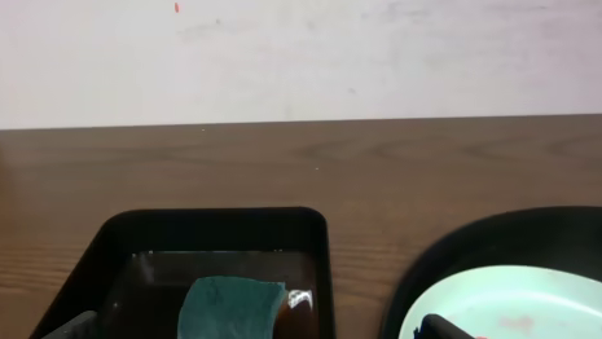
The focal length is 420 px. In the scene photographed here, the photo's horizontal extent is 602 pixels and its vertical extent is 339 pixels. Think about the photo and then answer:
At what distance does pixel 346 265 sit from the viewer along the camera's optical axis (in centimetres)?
35.4

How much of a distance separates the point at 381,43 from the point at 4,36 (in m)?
0.524

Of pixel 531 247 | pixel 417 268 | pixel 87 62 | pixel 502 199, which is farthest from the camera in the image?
pixel 87 62

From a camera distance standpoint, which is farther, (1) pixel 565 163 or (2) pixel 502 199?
(1) pixel 565 163

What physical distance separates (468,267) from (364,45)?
0.326 m

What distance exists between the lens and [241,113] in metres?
0.613

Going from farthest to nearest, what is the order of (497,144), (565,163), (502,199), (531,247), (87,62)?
(87,62), (497,144), (565,163), (502,199), (531,247)

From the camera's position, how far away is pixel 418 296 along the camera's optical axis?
312 millimetres

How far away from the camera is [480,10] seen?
1.770 feet

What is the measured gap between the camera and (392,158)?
0.514m

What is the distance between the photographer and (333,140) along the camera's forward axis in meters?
0.562

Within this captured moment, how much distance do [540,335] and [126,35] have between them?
56.3cm

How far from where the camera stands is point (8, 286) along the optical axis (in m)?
0.338

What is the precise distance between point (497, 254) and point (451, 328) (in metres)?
0.300

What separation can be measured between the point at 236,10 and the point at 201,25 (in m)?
0.051

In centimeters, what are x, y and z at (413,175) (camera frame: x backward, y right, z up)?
(-47.7, 12.2, -0.7)

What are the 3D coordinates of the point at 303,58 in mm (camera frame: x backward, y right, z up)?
(-572, 2, 147)

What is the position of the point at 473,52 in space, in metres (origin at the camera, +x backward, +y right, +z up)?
(-0.564, 0.218, 0.149)

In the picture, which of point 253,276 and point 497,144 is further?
point 497,144

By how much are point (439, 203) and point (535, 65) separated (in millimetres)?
274

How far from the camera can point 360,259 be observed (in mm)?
360

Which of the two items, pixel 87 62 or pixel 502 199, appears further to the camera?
pixel 87 62

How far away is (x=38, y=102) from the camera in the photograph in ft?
2.011
